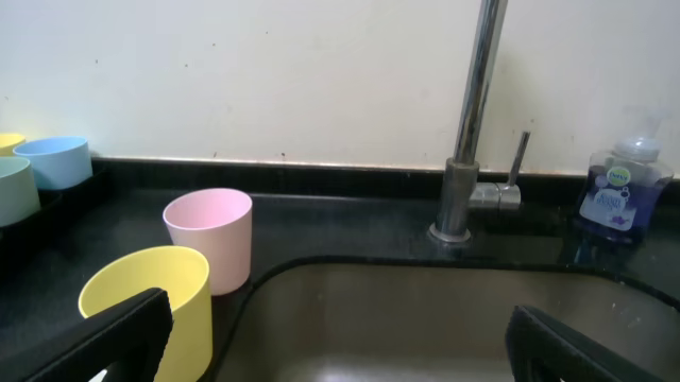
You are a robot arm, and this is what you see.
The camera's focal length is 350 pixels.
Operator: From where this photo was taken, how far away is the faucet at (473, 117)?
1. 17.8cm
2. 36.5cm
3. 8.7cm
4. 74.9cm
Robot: 2. 36.5cm
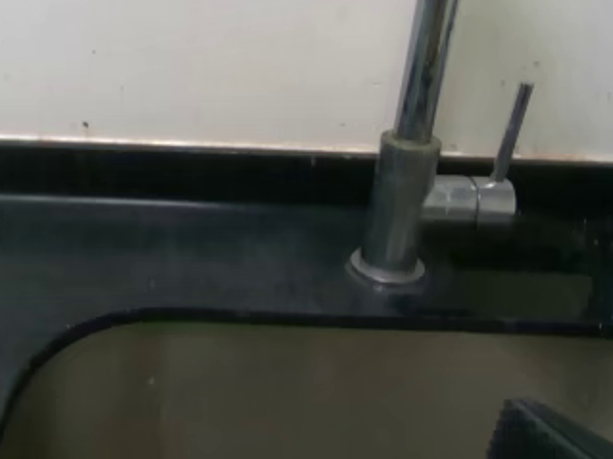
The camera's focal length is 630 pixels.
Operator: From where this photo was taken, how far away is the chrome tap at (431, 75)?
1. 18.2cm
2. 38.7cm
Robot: 2. 38.7cm
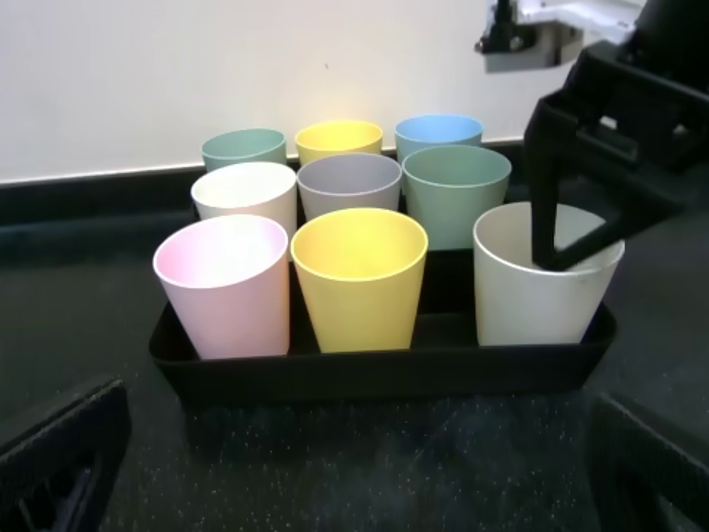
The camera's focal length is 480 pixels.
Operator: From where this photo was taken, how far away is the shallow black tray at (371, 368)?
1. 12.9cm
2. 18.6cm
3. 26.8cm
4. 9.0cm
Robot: 3. 26.8cm
